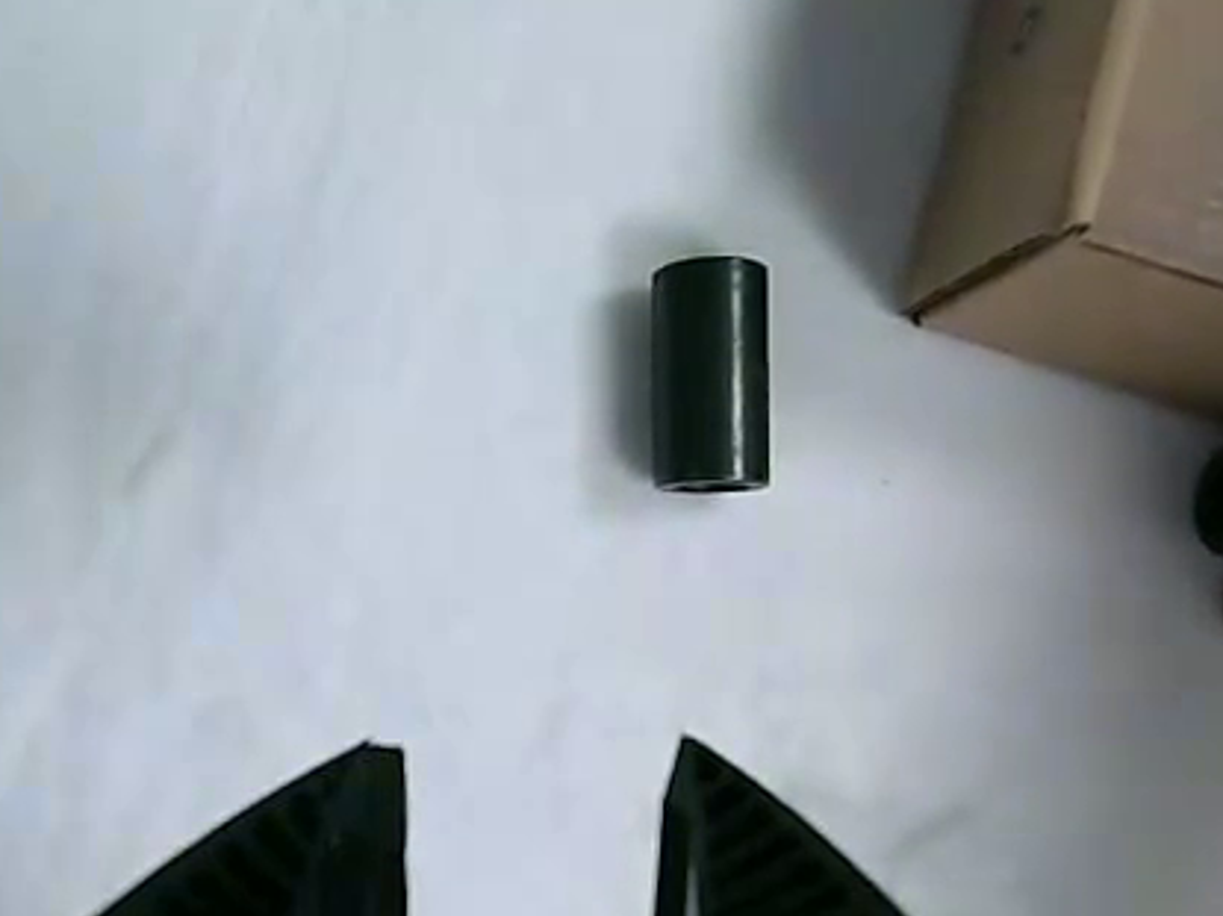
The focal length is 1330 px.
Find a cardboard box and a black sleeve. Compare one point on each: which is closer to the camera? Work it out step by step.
Cardboard box: pixel (1180, 157), depth ≈ 24.7 cm
Black sleeve: pixel (714, 372), depth ≈ 21.1 cm
Depths: 21.1 < 24.7
Closer to the camera: black sleeve
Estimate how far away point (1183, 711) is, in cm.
23.3
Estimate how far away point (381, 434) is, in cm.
22.4
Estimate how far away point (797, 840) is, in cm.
11.4
